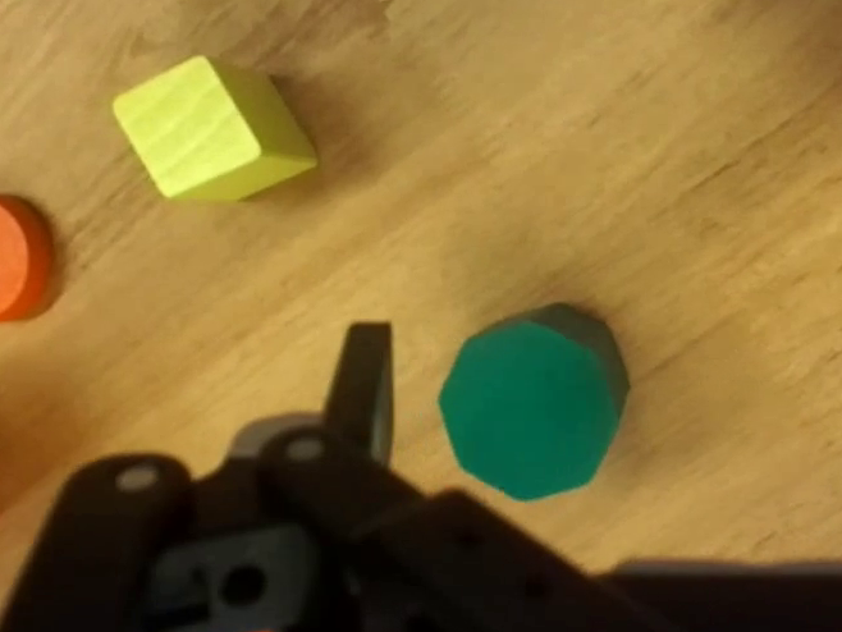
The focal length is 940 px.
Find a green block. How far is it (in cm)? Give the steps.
Location: (529, 410)
Edge pixels: (511, 317), (563, 491)
Span in the image = sqrt((563 - 511)^2 + (491 - 317)^2) = 182 px
Physical span: about 3.8 cm
Distance from the camera = focal length * physical span / span in the image = 940 * 3.8 / 182 = 19.6 cm
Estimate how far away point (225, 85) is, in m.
0.220
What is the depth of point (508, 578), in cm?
8.6
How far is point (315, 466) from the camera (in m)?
0.112
